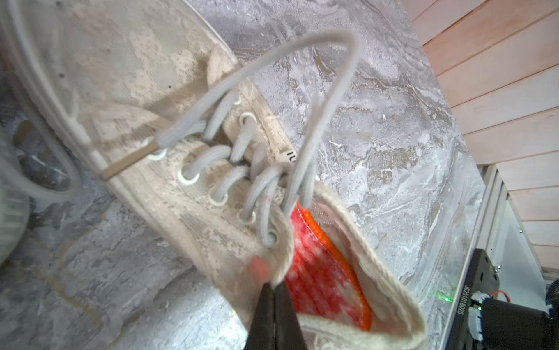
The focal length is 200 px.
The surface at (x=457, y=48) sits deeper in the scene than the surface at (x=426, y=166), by 8.2 centimeters.
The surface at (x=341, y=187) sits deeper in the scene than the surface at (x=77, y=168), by 8.9 centimeters.
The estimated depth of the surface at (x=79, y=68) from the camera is 10.0 centimeters.
